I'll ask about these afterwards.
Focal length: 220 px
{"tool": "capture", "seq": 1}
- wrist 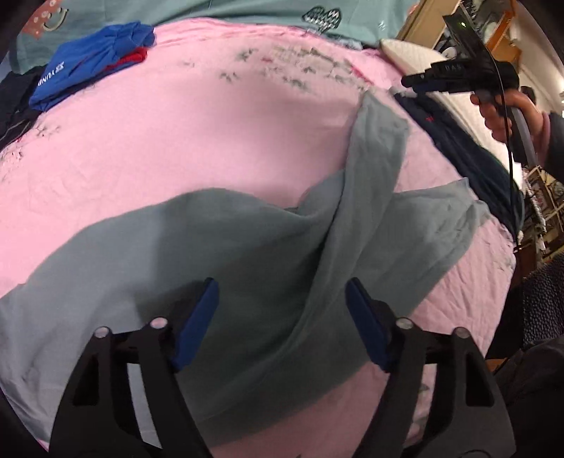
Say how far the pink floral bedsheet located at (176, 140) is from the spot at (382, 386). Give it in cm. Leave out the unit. 28.1
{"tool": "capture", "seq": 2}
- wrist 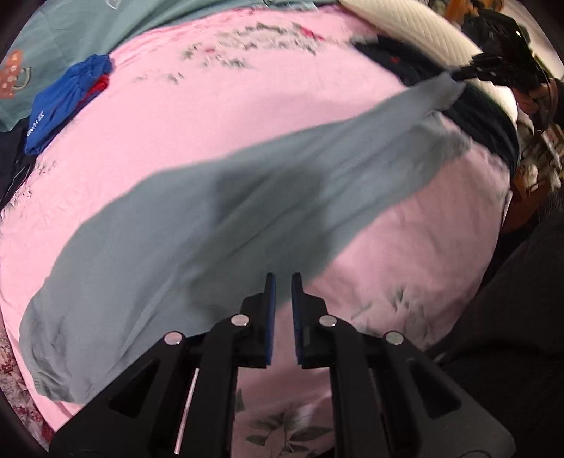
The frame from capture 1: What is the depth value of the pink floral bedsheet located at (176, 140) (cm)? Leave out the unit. 18.0
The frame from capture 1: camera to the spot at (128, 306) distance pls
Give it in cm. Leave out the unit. 10.5
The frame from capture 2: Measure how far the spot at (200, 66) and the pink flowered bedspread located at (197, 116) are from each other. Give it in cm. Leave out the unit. 13.7
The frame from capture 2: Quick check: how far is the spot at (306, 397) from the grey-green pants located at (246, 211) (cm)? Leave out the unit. 16.3
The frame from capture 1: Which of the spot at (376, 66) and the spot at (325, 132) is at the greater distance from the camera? spot at (376, 66)
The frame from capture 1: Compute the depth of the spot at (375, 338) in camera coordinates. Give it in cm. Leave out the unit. 7.3
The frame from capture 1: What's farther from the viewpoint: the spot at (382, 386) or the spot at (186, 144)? spot at (186, 144)
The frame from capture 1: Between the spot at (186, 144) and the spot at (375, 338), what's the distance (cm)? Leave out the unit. 20.6
